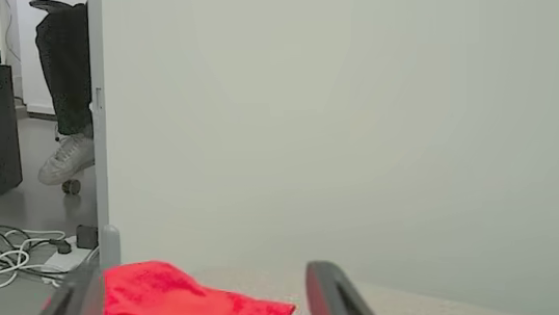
### What distance is the spot at <540, 6> from the camera at?
About 71.8 centimeters.

### What distance is the spot at <369, 257> from the camera at?
About 84.3 centimeters.

### What distance is the spot at <408, 235> from the camera at?
About 81.9 centimeters.

### What distance is the spot at <113, 79> from the camera at?
About 90.5 centimeters.

